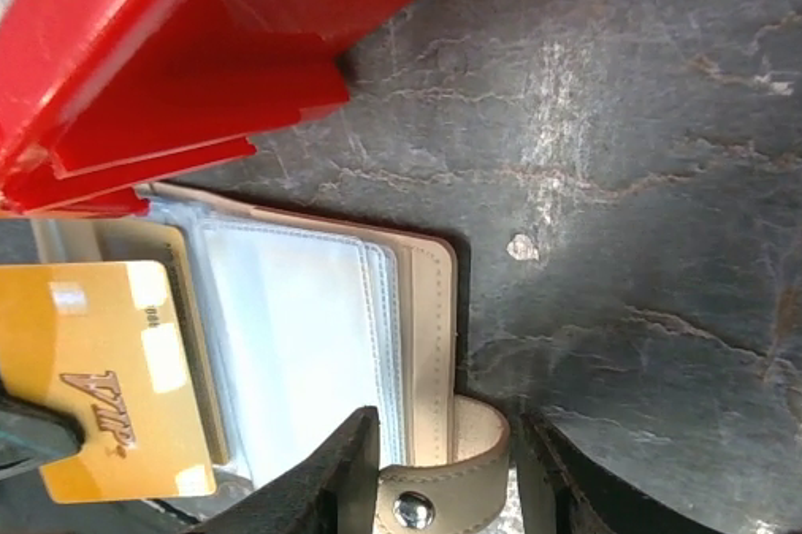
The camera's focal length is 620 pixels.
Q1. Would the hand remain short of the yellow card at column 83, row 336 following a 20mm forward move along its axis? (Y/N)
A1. Y

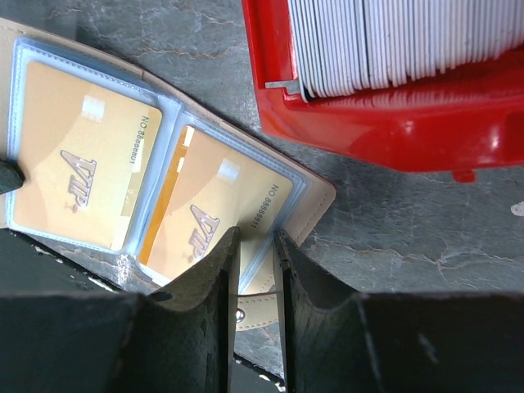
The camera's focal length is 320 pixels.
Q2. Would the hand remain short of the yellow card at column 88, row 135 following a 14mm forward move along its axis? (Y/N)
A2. Y

